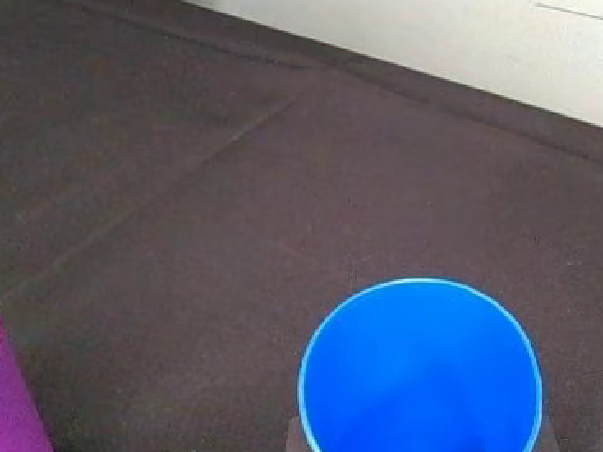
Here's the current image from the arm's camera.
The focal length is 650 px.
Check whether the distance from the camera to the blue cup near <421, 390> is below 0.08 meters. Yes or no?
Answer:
no
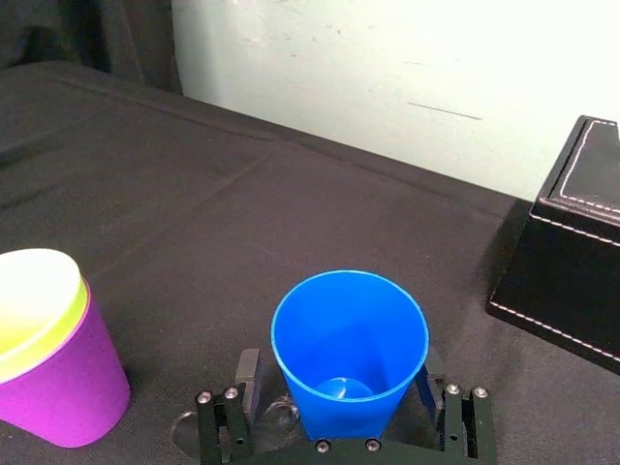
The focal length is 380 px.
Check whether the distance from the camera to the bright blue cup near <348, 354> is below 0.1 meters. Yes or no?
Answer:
no
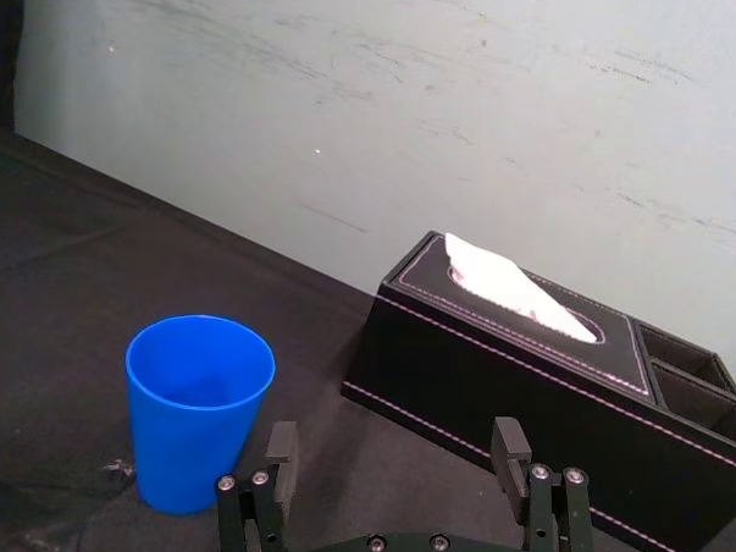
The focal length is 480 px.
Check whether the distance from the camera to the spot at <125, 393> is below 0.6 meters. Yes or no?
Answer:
yes
